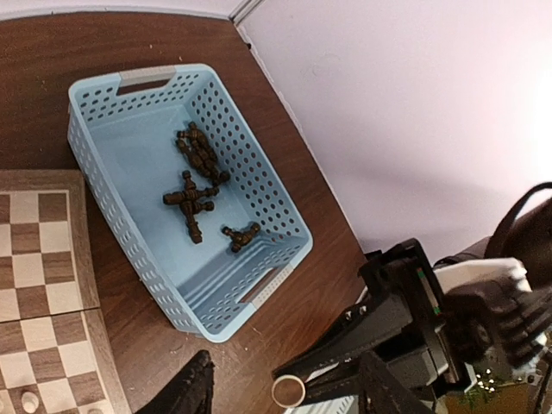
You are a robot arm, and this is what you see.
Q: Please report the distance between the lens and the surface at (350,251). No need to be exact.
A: 0.62 m
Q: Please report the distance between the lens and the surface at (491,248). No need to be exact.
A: 0.17 m
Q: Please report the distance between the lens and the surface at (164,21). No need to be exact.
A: 0.44 m
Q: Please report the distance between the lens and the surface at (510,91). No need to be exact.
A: 0.40 m
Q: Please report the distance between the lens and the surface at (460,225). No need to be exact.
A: 0.56 m
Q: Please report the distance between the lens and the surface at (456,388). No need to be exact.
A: 0.13 m
